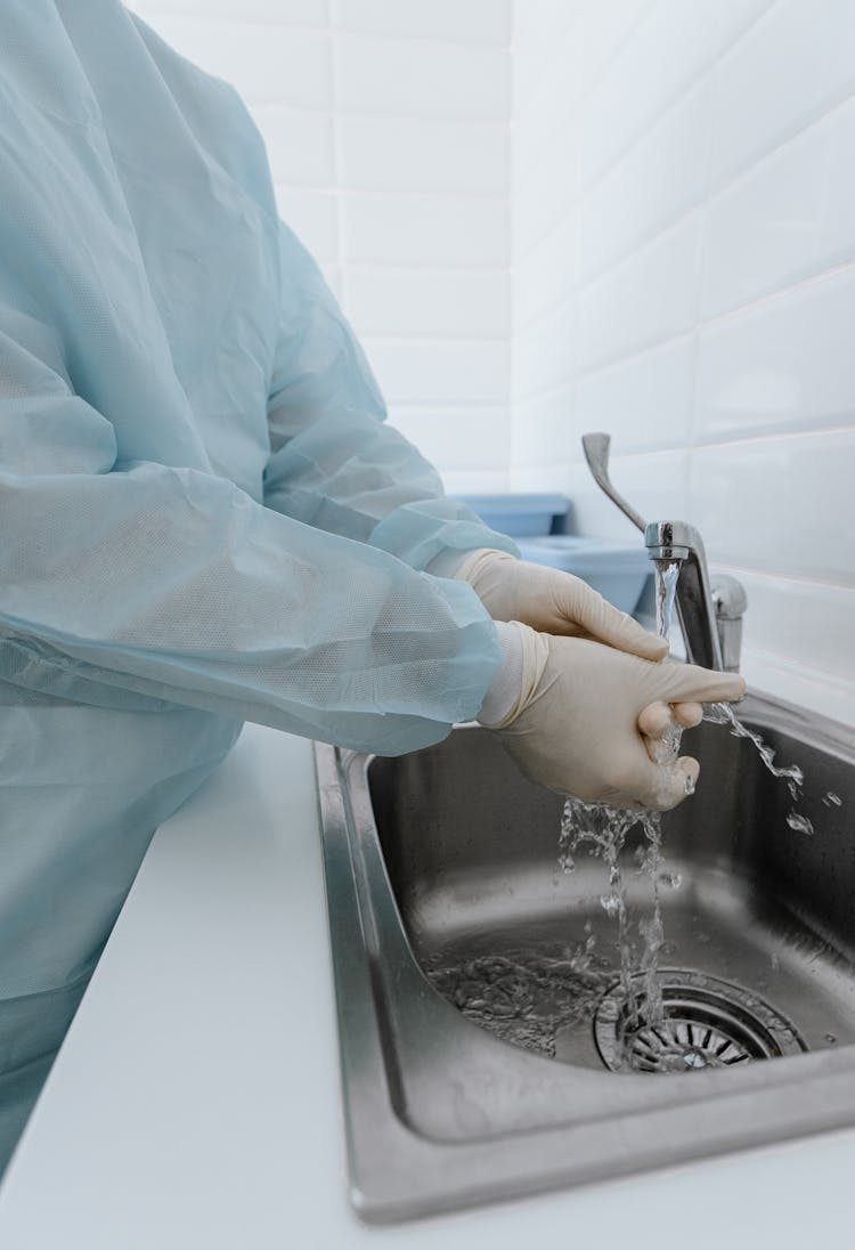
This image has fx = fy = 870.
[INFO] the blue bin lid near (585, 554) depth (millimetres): 921
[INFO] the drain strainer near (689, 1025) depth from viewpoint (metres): 0.60
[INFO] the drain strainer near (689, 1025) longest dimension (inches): 5
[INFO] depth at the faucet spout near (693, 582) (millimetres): 637
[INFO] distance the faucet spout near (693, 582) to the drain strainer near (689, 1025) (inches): 12
